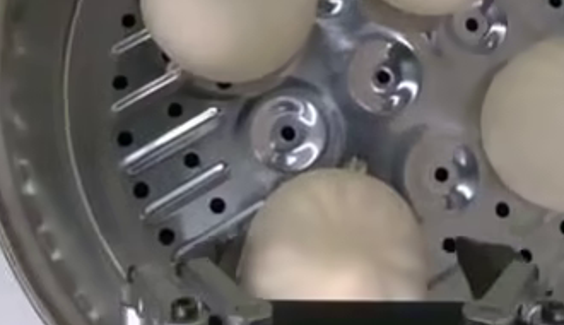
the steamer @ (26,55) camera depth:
0.21 m
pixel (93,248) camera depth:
0.23 m
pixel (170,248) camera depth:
0.25 m
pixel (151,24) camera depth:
0.23 m
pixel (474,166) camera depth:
0.25 m
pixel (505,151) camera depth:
0.23 m
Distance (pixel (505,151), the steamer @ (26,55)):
0.19 m
